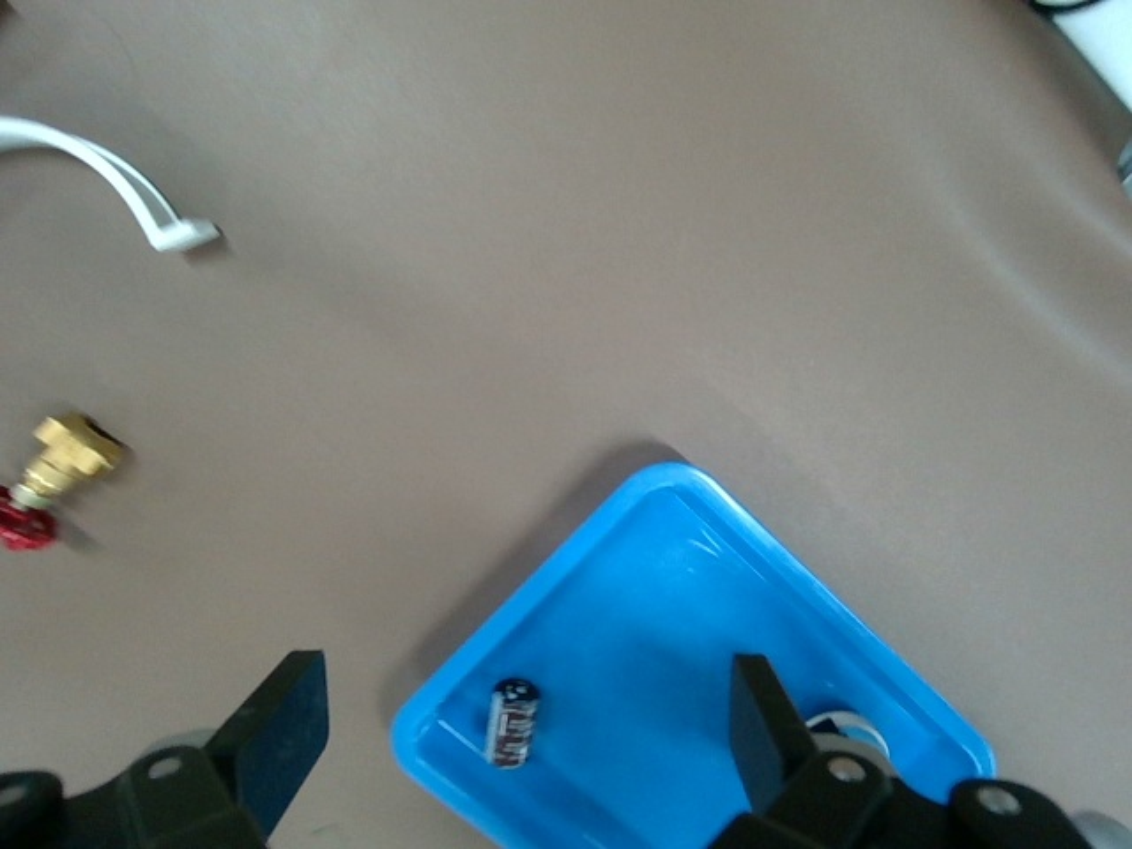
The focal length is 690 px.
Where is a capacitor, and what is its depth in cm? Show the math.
Position in the image: (510, 722)
Endpoints: (503, 768), (519, 679)
Span in pixels = √((519 − 503)² + (768 − 679)²) = 90 px
Actual span ≈ 5.4 cm
Depth = focal length × actual span ÷ span in pixels = 690 × 5.4 ÷ 90 = 41.4 cm
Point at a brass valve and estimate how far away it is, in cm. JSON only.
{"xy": [52, 478], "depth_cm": 37.8}
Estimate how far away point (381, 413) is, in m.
0.409
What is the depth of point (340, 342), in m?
0.400
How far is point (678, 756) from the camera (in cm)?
46.3
